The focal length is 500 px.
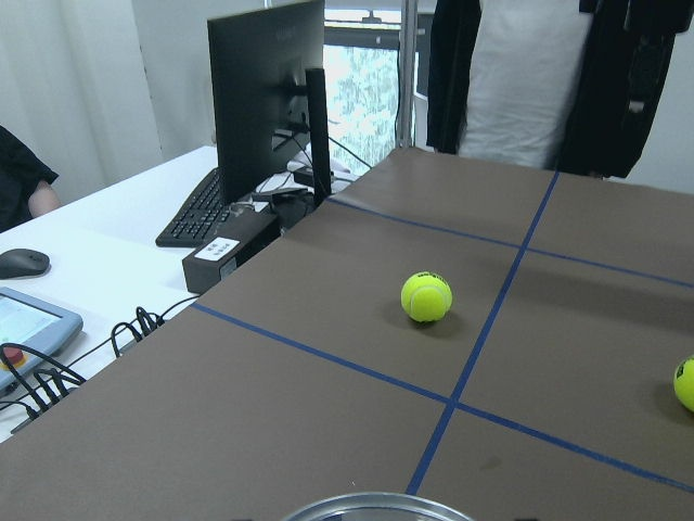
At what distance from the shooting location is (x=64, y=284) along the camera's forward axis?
102.5cm

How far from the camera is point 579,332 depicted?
0.743 metres

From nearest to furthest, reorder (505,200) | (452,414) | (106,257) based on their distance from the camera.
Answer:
1. (452,414)
2. (106,257)
3. (505,200)

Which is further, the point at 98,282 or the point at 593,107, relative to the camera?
the point at 593,107

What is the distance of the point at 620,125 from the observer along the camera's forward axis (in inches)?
48.45

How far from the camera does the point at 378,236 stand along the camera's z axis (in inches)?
40.22

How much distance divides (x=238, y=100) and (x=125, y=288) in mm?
444

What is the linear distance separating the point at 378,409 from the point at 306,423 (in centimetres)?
8.8

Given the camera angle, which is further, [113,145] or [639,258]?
[113,145]

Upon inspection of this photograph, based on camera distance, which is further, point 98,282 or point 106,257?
point 106,257

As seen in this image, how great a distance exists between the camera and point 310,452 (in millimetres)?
541

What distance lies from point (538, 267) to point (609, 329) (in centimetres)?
19.1

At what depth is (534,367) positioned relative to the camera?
67.1 cm

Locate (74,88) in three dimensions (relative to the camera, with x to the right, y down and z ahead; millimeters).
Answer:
(-1194, -761, 2198)

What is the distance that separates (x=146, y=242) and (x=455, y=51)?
911 millimetres

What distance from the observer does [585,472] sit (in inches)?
20.60

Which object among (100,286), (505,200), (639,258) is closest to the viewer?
(639,258)

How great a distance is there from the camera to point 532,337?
0.730m

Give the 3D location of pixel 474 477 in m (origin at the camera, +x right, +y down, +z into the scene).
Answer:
(0.131, 0.220, 0.517)

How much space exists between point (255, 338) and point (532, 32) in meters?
0.986

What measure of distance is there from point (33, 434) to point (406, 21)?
108.9cm

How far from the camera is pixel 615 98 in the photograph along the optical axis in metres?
1.208

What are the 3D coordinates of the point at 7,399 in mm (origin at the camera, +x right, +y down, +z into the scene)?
(-483, 196, 712)
